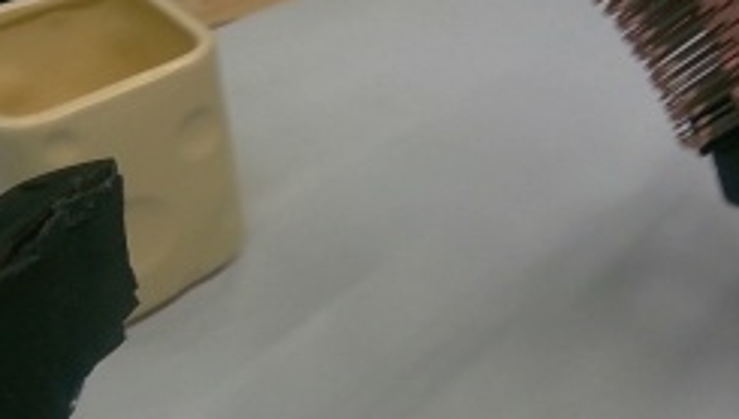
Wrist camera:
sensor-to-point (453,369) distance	0.267 meters.
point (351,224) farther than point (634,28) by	0.156 meters.
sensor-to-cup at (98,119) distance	0.208 meters.
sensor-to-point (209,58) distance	0.230 meters.
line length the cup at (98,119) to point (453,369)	0.162 meters.
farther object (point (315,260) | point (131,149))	Point (315,260).
